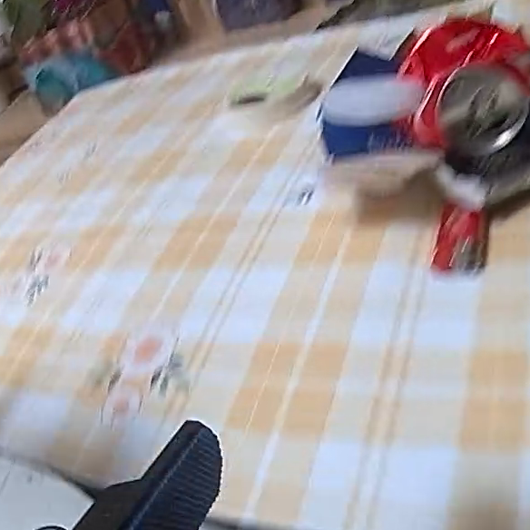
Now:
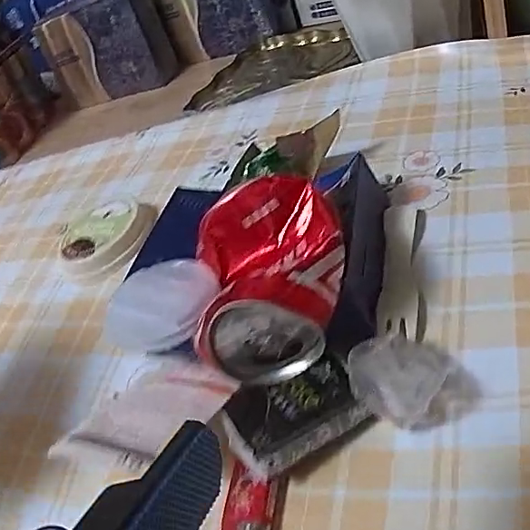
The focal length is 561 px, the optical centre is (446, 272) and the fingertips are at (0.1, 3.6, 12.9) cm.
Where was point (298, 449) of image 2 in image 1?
[511, 182]
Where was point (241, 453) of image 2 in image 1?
[458, 190]
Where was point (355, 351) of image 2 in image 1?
out of view
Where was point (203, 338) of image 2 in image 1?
[427, 109]
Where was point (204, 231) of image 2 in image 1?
[410, 53]
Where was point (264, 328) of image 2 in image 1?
[485, 96]
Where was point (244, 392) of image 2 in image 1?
[453, 158]
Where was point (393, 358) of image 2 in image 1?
out of view
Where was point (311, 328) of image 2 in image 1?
[520, 100]
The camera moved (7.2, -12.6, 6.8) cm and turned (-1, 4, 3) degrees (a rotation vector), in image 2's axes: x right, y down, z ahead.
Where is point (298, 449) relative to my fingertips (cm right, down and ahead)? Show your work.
In image 1: (511, 182)
Lens distortion: noticeable, but triangulation still works here
With the camera's turn undone = (511, 182) rotated by (1, -4, -3) degrees = (467, 170)
Parallax in y = 170 - 449 = -279 px
Pixels from centre = 170 - 272 = -102 px
Depth = (focal length * move down - pixels from centre * move ahead) / parallax = (561 * (-12.6) - (-102) * 6.8) / (-279) = (-7068.6 - (-693.6)) / (-279) = -6375 / (-279) = 22.8 cm
Right of the camera: about -6.5 cm
Down from the camera: about 7.7 cm
From the fingertips = (right, down, depth) - fingertips = (-6.5, 7.7, 22.8) - (0.1, 3.6, 12.9) = (-6.6, 4.1, 9.9) cm
Between the fingers? no
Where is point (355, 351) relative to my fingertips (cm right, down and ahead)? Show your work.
In image 1: out of view, so can't triangulate
Depth: about 24.3 cm
Right of the camera = (x - centre x) * depth / focal length = (355 - 446) * 24.3 / 561 = -3.9 cm
Down from the camera = (y - centre y) * depth / focal length = (351 - 272) * 24.3 / 561 = 3.4 cm
From the fingertips = (right, down, depth) - fingertips = (-3.9, 3.4, 24.3) - (0.1, 3.6, 12.9) = (-4.0, -0.2, 11.4) cm
Between the fingers? no
